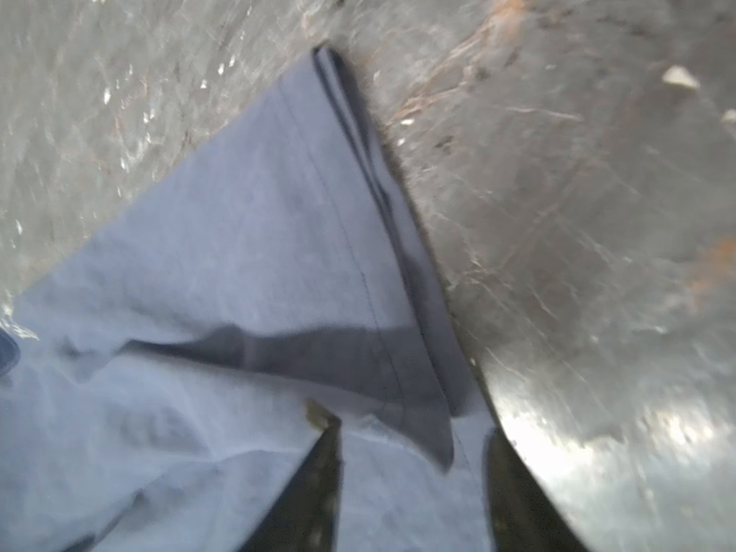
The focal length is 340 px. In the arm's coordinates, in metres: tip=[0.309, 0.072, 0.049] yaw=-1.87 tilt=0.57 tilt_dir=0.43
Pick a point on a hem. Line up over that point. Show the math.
Hem: pixel (369, 208)
Where the gripper would land: (453, 384)
Error right in the picture: about -0.034 m
Error up in the picture: about 0.063 m
Picture right, in the arm's axes = (cos(yaw), sin(yaw)) = (cos(-1.87), sin(-1.87)) = (-0.295, -0.956)
Picture up, in the arm's axes = (-sin(yaw), cos(yaw)) = (0.956, -0.295)
Move = error right * picture right + error up * picture up = -0.034 * (-0.295, -0.956) + 0.063 * (0.956, -0.295) = (0.070, 0.014) m
New position = tip + move = (0.309, 0.072) + (0.070, 0.014) = (0.379, 0.086) m
Distance to move = sqrt(0.070^2 + 0.014^2) = 0.071 m
Lined up already (within 0.02 m)? 0.071 >= 0.02, so no
